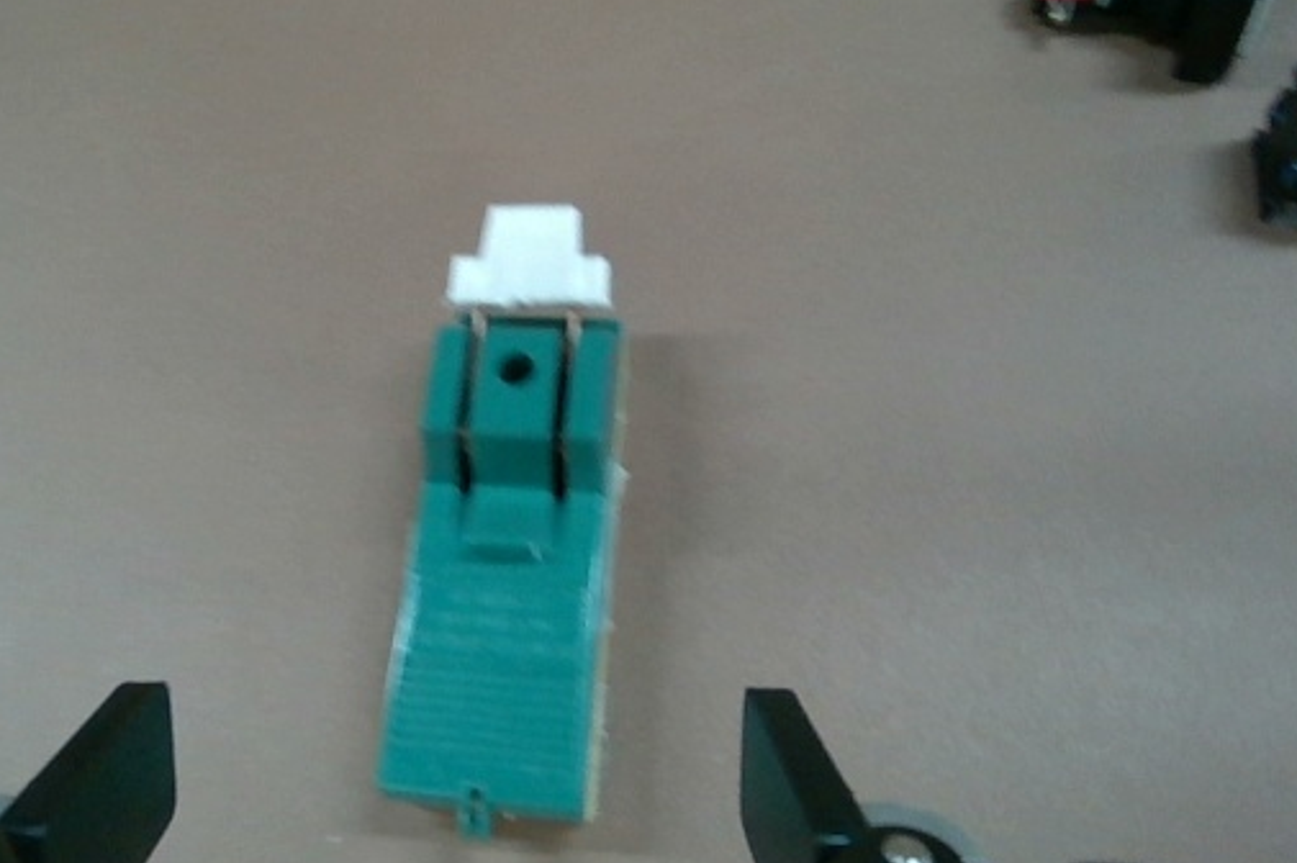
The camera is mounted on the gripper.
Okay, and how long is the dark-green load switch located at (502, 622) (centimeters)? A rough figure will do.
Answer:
approximately 14 centimeters
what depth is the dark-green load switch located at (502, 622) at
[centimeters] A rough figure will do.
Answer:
approximately 21 centimeters
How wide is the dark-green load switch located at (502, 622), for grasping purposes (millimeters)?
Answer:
approximately 44 millimeters
